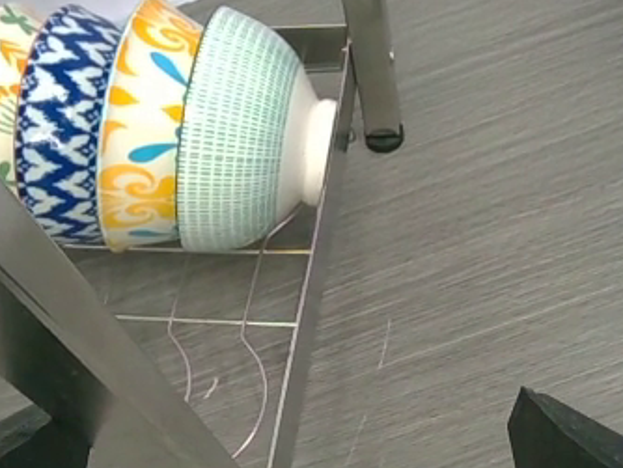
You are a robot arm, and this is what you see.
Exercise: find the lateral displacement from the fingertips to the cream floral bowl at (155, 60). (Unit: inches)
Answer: left by 2.4 in
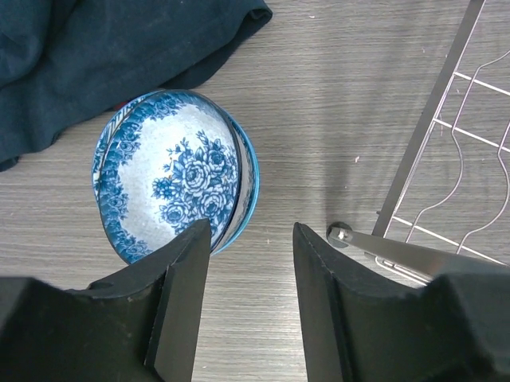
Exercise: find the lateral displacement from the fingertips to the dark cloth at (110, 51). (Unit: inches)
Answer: left by 5.0 in
